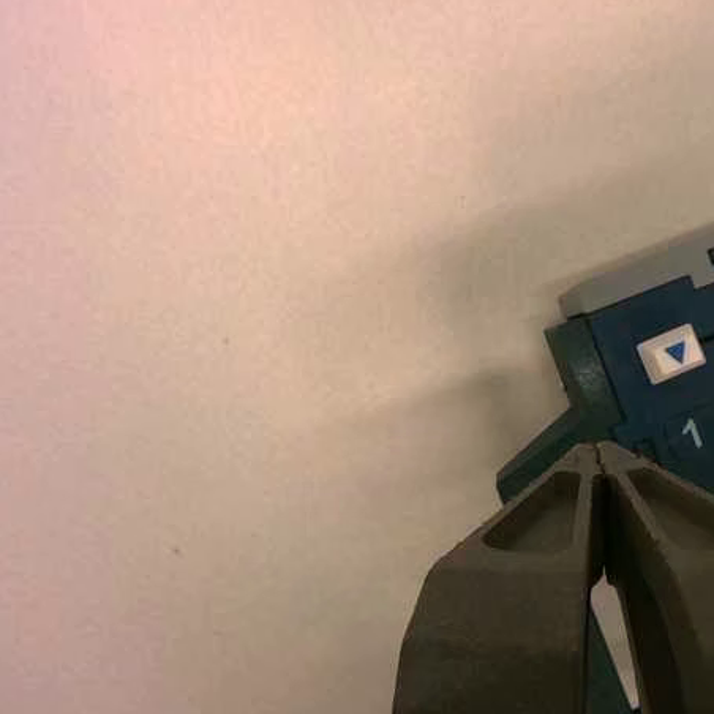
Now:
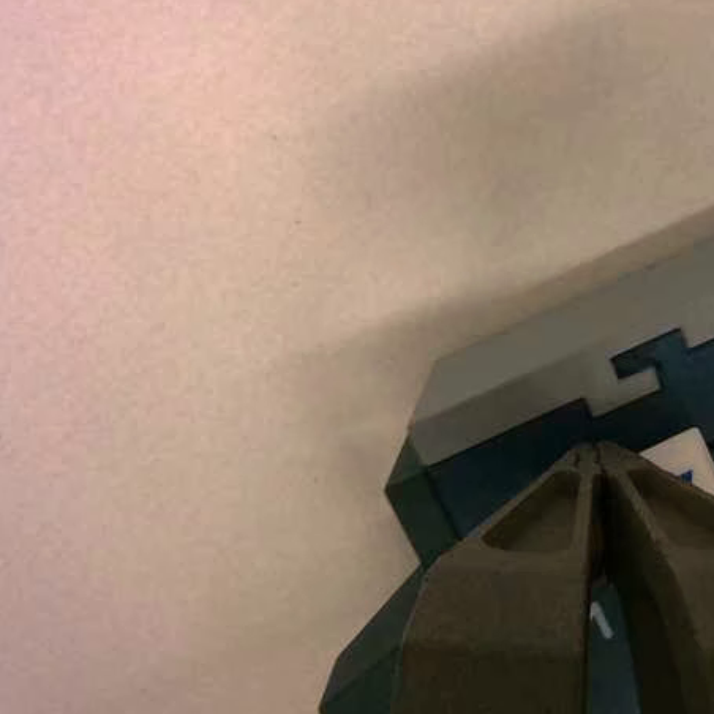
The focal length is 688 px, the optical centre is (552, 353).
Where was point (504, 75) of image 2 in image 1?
[616, 105]
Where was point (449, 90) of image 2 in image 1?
[577, 113]
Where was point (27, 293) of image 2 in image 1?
[266, 234]
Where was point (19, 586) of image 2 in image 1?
[222, 459]
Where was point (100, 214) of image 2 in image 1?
[326, 182]
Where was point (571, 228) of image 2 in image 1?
[656, 213]
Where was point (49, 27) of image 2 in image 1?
[312, 57]
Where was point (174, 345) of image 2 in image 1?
[365, 279]
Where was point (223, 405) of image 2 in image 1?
[394, 326]
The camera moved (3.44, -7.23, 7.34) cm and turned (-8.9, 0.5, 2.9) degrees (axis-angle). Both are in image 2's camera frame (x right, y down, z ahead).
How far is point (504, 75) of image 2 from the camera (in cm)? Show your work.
Match in image 1: (616, 105)
Lens distortion: small
Without the rotation = (616, 105) rotated by (8.9, -0.5, -2.9) degrees = (598, -27)
Shift in y = -27 − 75 = -102 px
Pixels from centre = -27 − 353 = -380 px
Depth = (focal length × move down − pixels from centre × move ahead) ÷ shift = (688 × (-7.23) − (-380) × 7.34) ÷ (-102) = (-4974.24 − (-2789.2)) ÷ (-102) = -2185.04 ÷ (-102) = 21.4 cm
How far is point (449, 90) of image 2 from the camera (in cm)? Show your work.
Match in image 1: (577, 113)
Lens distortion: small
Without the rotation = (577, 113) rotated by (8.9, -0.5, -2.9) degrees = (557, -16)
Shift in x = 557 − 449 = 108 px
Pixels from centre = 557 − 552 = 5 px
Depth = (focal length × move right − pixels from centre × move ahead) ÷ shift = (688 × 3.44 − 5 × 7.34) ÷ 108 = (2366.72 − 36.7) ÷ 108 = 2330.02 ÷ 108 = 21.6 cm
